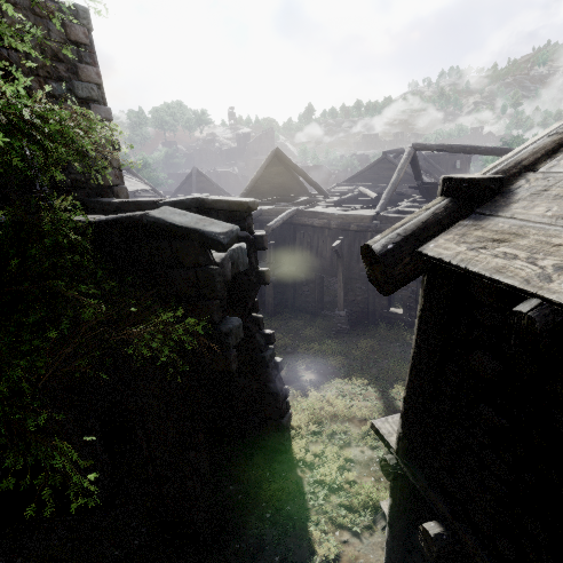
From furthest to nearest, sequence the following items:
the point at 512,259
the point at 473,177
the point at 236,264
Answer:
the point at 236,264 > the point at 473,177 > the point at 512,259

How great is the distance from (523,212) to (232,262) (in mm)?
4608

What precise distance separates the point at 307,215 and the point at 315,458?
1295 cm

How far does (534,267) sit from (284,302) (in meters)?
20.0

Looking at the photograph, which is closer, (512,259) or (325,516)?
(512,259)

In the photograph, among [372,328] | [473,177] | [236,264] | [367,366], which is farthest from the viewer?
[372,328]

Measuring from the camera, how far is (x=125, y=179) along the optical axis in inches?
1345

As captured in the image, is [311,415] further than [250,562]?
Yes

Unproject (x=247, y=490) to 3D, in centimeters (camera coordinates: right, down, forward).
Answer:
(-83, 520, 876)

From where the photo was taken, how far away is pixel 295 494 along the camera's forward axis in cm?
870

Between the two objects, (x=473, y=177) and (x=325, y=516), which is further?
(x=325, y=516)

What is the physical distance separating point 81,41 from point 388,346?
15.0 meters

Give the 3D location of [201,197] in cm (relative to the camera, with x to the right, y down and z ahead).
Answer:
(-181, -191, 869)

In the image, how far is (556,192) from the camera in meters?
2.70

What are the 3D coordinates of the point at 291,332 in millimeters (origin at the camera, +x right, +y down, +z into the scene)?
(525, 2621, 18573)

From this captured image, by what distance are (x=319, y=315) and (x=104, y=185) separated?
12.6 m

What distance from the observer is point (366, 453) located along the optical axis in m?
10.3

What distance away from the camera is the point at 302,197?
83.4 ft

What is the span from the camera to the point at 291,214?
20.0 metres

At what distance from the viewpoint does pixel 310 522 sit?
25.7 feet

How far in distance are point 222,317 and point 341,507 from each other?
5.89 meters

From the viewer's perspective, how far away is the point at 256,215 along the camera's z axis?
21186 millimetres

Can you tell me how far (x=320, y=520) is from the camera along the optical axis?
796 centimetres
